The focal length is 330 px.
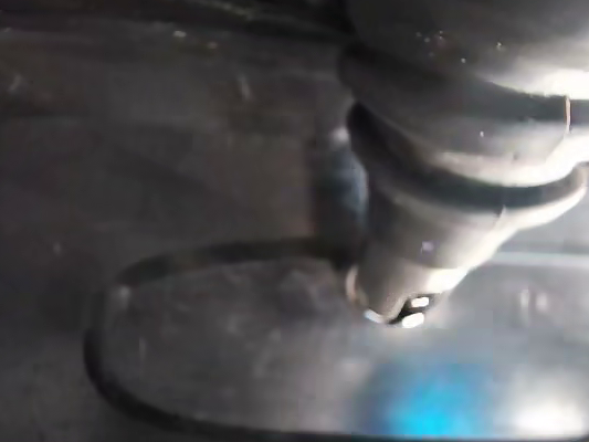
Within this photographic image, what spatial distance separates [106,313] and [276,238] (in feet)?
0.198

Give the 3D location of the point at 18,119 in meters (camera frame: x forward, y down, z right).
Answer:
(0.098, -0.030, -0.082)

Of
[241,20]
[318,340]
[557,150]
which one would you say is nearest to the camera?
[557,150]

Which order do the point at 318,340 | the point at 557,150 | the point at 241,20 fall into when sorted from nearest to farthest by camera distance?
the point at 557,150 < the point at 241,20 < the point at 318,340

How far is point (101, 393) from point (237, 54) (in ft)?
0.383

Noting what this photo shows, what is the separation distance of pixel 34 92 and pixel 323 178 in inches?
3.50

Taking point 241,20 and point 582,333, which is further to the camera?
point 582,333

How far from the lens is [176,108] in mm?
100

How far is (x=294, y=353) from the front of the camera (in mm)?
126

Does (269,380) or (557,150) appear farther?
(269,380)

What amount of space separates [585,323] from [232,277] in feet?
0.428

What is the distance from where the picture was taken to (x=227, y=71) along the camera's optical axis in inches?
3.86

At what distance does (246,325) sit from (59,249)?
2.59 inches

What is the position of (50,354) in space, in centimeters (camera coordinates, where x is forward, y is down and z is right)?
(11.2, 4.4, -8.1)

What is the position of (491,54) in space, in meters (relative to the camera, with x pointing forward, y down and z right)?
(0.047, -0.023, 0.027)

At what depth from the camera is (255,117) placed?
10.3 centimetres

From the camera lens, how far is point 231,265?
0.110 metres

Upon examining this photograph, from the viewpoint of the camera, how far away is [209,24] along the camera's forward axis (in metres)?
0.091

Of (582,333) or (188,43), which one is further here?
(582,333)

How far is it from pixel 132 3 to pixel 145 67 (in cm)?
1.6

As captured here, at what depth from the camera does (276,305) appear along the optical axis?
12.0cm

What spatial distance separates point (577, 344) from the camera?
5.02 inches

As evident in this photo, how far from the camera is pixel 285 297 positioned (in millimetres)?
118
